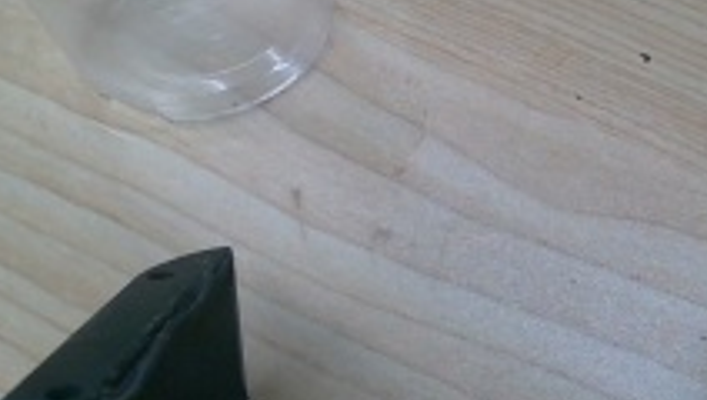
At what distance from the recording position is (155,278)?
82mm

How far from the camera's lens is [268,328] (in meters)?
0.109

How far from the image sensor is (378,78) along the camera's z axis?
0.132m

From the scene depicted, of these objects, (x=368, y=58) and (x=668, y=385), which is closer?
(x=668, y=385)

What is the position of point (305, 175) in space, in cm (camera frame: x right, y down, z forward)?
(-0.8, -0.4, 12.3)

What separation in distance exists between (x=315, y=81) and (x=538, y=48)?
41 mm

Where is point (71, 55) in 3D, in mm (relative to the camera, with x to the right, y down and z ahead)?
(-47, -24, 130)

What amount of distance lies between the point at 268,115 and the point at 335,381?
0.165 ft

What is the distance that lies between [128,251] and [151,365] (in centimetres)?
5.5

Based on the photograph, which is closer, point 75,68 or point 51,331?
point 51,331

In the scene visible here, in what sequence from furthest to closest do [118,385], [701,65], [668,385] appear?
1. [701,65]
2. [668,385]
3. [118,385]

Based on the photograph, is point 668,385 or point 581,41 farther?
point 581,41

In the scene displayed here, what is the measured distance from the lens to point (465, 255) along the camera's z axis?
11.1 cm

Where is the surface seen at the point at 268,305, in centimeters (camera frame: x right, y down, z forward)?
(-1.2, 1.6, 11.1)

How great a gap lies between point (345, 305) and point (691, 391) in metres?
0.052

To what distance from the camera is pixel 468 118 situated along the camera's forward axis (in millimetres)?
125

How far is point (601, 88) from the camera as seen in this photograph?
12.5 centimetres

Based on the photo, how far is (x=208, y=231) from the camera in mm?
119

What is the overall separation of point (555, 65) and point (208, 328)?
3.19 inches

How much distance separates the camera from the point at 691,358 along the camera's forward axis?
9.8 centimetres

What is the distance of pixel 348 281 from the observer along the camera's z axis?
0.111 metres

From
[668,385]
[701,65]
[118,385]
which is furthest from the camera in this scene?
[701,65]

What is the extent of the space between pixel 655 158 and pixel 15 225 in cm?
10.5
